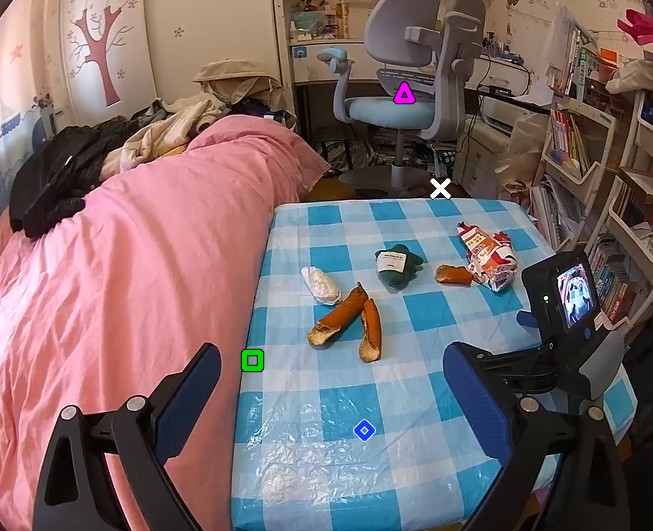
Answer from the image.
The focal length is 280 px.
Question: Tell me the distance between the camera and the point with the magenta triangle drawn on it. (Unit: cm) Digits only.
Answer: 67.2

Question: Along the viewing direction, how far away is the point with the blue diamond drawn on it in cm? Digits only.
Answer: 22.1

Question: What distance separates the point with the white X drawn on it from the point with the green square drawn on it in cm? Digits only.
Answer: 142.8

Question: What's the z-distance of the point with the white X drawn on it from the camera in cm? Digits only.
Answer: 140.0

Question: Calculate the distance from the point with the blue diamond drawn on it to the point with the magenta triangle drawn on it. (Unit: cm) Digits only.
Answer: 81.8

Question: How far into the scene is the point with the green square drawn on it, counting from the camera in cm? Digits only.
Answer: 28.1

